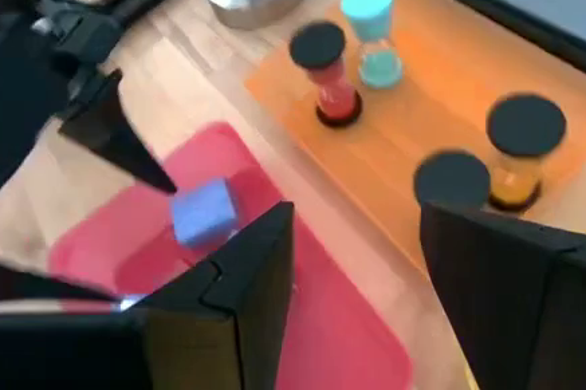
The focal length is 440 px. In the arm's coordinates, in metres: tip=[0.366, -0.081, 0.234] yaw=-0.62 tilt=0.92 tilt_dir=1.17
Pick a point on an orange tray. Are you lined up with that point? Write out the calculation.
Orange tray: at (472, 63)
Spot straight below the gripper: (430, 341)
Gap right in the image: about 0.070 m
Gap up in the image: about 0.246 m
Image right, in the arm's axes = (cos(yaw), sin(yaw)) = (cos(-0.62), sin(-0.62)) = (0.814, -0.581)
Image up, in the arm's axes = (-sin(yaw), cos(yaw)) = (0.581, 0.814)
Move = gap right * image right + gap up * image up = 0.070 * (0.814, -0.581) + 0.246 * (0.581, 0.814) = (0.200, 0.160) m
Goal = tip + move = (0.366, -0.081) + (0.200, 0.160) = (0.566, 0.079) m
Length of the move = sqrt(0.200^2 + 0.160^2) = 0.256 m
Lined up (within 0.02 m)? 0.256 >= 0.02, so no
